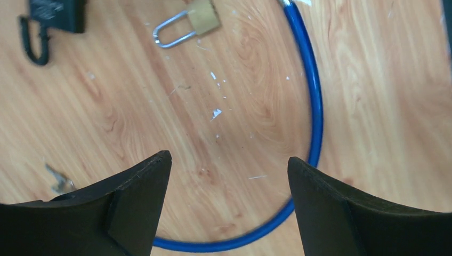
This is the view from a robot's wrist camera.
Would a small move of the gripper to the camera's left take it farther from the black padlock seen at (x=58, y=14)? No.
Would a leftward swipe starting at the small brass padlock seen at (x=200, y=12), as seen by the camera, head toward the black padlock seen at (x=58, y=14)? Yes.
